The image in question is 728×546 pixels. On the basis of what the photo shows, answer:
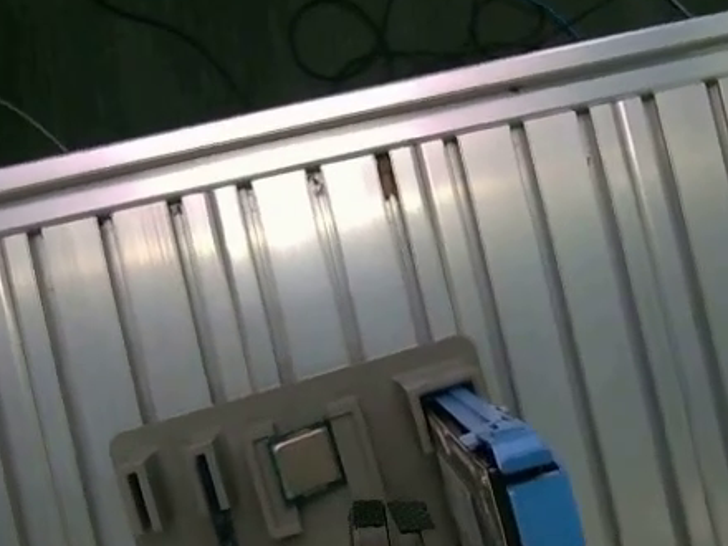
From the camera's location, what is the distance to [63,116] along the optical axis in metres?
1.192

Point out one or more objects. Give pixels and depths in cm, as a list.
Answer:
- small square chip [301, 462]: 34.7 cm
- disk [513, 477]: 21.4 cm
- holder [191, 444]: 35.1 cm

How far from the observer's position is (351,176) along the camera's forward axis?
37.4 centimetres

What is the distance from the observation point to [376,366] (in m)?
0.363

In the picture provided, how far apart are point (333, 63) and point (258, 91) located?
0.490 feet

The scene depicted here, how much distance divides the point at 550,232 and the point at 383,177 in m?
0.101

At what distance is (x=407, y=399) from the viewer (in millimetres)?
333

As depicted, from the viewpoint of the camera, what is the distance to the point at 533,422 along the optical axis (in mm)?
376

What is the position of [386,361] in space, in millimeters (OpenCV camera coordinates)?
(12, 49, 363)

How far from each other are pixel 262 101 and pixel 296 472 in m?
0.985

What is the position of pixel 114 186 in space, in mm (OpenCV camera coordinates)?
(-140, -49, 364)

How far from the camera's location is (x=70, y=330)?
35.9cm

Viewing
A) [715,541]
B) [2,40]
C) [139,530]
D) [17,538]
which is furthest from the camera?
[2,40]

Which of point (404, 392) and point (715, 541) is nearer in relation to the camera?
point (404, 392)

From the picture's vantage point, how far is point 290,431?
13.95 inches

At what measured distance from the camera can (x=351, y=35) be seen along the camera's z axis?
1238mm

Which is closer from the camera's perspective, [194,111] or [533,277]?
[533,277]

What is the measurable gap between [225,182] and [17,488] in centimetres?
20.6
